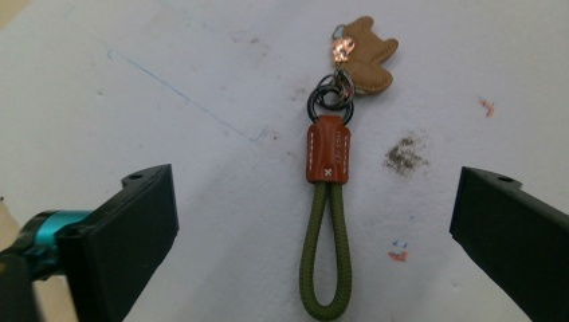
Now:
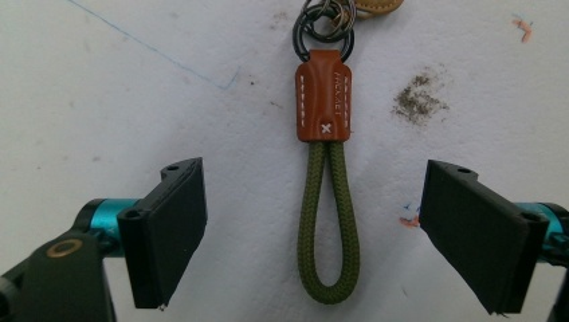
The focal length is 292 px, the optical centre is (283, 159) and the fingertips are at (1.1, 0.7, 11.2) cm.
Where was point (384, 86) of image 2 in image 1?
[377, 145]
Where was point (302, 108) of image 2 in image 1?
[311, 156]
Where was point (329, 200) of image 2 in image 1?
[329, 232]
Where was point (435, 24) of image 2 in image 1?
[417, 101]
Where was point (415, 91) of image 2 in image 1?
[402, 150]
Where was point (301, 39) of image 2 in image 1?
[313, 107]
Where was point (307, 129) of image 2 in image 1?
[314, 172]
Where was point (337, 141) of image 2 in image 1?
[336, 183]
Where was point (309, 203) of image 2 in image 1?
[311, 231]
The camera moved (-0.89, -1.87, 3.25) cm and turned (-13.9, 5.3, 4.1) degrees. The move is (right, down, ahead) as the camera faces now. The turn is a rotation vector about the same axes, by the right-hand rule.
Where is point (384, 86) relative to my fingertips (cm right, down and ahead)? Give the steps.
In image 1: (377, 145)
Lens distortion: small
Corrected for the turn = (377, 145) rotated by (13.9, -5.3, -4.1) degrees = (348, 67)
Disparity in x = 348 - 384 = -36 px
Pixels from centre = 348 - 283 = 65 px
Depth = (focal length * move right - pixels from centre * move ahead) / disparity = (292 * (-0.89) - 65 * 3.25) / (-36) = (-259.88 - 211.25) / (-36) = -471.13 / (-36) = 13.1 cm
Right of the camera = (x - centre x) * depth / focal length = (384 - 283) * 13.1 / 292 = 4.5 cm
Down from the camera = (y - centre y) * depth / focal length = (86 - 159) * 13.1 / 292 = -3.3 cm
From the fingertips = (right, down, depth) - fingertips = (4.5, -3.3, 13.1) - (1.1, 0.7, 11.2) = (3.4, -4.0, 1.9) cm
Between the fingers? no
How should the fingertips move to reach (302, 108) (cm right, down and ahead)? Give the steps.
In image 1: (311, 156)
Lens distortion: small
Corrected for the turn = (311, 156) rotated by (13.9, -5.3, -4.1) degrees = (281, 83)
Disparity in y = 83 - 108 = -25 px
Pixels from centre = 83 - 159 = -76 px
Depth = (focal length * move down - pixels from centre * move ahead) / disparity = (292 * (-1.87) - (-76) * 3.25) / (-25) = (-546.04 - (-247)) / (-25) = -299.04 / (-25) = 12.0 cm
Right of the camera = (x - centre x) * depth / focal length = (302 - 283) * 12.0 / 292 = 0.8 cm
Down from the camera = (y - centre y) * depth / focal length = (108 - 159) * 12.0 / 292 = -2.1 cm
From the fingertips = (right, down, depth) - fingertips = (0.8, -2.1, 12.0) - (1.1, 0.7, 11.2) = (-0.3, -2.8, 0.8) cm
Between the fingers? no
